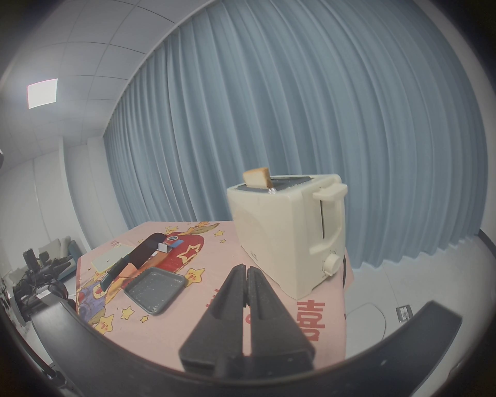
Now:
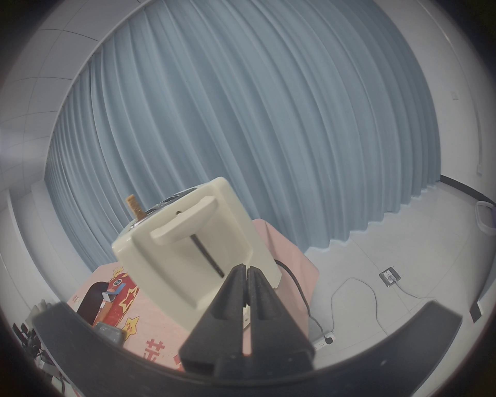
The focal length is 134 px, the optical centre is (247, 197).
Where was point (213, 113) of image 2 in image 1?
[288, 114]
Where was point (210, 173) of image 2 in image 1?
[274, 168]
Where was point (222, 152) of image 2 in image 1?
[288, 151]
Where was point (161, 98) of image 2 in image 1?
[239, 90]
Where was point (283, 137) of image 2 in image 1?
[347, 150]
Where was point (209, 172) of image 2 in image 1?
[272, 166]
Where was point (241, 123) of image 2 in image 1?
[311, 129]
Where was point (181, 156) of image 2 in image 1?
[250, 146]
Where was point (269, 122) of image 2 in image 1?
[337, 133]
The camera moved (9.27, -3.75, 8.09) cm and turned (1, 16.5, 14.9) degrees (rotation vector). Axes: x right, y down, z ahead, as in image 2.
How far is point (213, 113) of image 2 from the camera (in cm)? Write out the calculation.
Same point in image 1: (288, 114)
Lens distortion: too large to triangulate
Estimated depth ≈ 67.9 cm
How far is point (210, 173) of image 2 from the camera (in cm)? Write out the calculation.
Same point in image 1: (274, 168)
Lens distortion: small
Without the rotation = (274, 168) rotated by (-1, -16.5, -14.9) degrees = (227, 170)
Shift in x = 227 - 210 = 17 px
Pixels from centre = 227 - 247 = -20 px
Depth = (focal length · move right - pixels from centre · move ahead) / shift = (134 · 9.27 - (-20) · 8.09) / 17 = (1242.18 - (-161.8)) / 17 = 1403.98 / 17 = 82.6 cm
